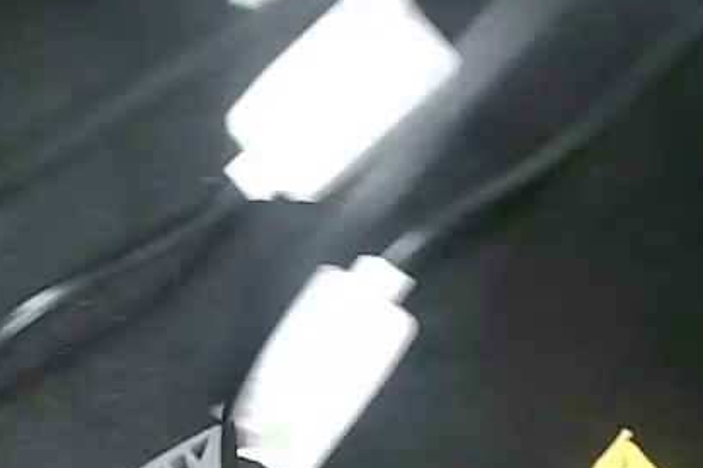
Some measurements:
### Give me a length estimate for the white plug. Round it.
About 2in.

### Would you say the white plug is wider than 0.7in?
Yes.

